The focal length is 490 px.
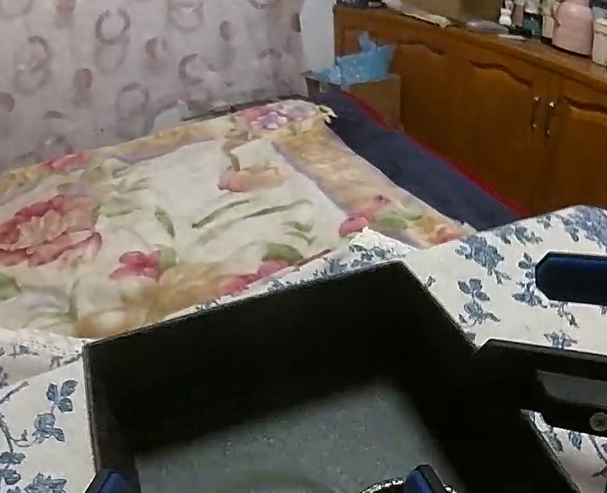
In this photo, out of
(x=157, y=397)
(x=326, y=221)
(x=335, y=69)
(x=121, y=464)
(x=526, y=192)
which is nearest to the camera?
(x=121, y=464)

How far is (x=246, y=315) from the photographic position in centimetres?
17.8

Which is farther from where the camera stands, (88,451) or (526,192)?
(526,192)

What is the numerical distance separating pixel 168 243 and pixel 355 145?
548 mm

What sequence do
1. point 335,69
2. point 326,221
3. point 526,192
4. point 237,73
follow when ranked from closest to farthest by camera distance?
point 326,221
point 526,192
point 335,69
point 237,73

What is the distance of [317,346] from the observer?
0.20 m

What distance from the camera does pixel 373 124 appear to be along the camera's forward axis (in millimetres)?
1251

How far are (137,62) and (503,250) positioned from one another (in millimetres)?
1819

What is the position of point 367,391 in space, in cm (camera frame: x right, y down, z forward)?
(2.9, 6.3, 20.7)

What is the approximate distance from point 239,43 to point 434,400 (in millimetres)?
1986

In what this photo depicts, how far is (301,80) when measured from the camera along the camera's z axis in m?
2.12

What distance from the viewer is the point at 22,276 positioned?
0.76 meters

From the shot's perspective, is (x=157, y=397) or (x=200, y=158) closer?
(x=157, y=397)

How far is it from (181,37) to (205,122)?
2.450ft

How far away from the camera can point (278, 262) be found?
0.76 meters

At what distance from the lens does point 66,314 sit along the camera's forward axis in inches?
25.82

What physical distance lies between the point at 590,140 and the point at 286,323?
133.1 cm

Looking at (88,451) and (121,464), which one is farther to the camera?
(88,451)

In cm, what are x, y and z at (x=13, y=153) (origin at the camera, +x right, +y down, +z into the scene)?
(-112.0, -42.3, 166.6)

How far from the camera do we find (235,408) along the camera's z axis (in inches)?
7.57

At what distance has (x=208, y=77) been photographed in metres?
1.94

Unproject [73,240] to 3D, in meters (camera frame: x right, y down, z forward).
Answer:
(-0.433, -0.026, 0.854)

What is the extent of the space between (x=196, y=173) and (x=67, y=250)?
34.9cm
